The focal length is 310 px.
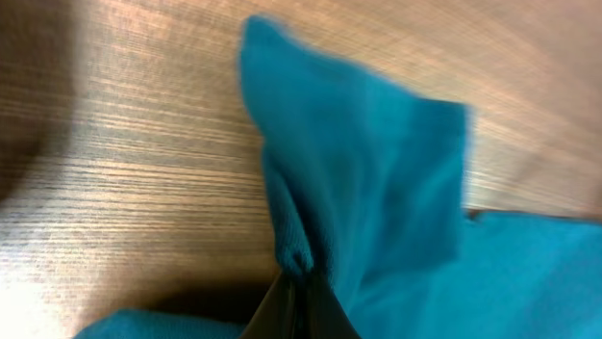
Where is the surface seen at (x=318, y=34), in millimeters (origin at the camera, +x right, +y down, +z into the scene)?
(10, -74, 171)

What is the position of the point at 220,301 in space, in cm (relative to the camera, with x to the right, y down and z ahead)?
(-4.3, 7.1, 16.7)

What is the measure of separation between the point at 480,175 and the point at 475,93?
6.4 centimetres

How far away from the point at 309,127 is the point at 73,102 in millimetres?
108

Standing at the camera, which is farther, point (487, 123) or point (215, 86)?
point (487, 123)

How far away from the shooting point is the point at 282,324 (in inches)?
2.42

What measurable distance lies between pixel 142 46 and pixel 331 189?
0.12 meters

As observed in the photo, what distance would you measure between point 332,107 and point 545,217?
258 millimetres

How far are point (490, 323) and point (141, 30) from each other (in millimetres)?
341

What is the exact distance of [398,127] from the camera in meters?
0.20

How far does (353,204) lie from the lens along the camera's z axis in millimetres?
191

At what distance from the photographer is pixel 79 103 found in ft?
0.42

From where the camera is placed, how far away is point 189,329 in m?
0.15

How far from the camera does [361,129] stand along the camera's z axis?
0.19m

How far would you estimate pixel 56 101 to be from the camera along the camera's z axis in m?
0.13

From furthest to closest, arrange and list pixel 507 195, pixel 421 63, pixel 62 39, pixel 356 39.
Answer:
pixel 507 195 → pixel 421 63 → pixel 356 39 → pixel 62 39

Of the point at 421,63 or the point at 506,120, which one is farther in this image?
the point at 506,120

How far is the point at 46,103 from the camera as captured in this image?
0.410 feet

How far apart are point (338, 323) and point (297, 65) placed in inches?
5.38

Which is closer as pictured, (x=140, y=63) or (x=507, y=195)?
(x=140, y=63)

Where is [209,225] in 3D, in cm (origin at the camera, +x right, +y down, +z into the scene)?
(-4.7, 2.9, 15.9)

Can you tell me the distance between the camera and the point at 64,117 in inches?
5.04

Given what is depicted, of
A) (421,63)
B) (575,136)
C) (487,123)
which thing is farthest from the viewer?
(575,136)
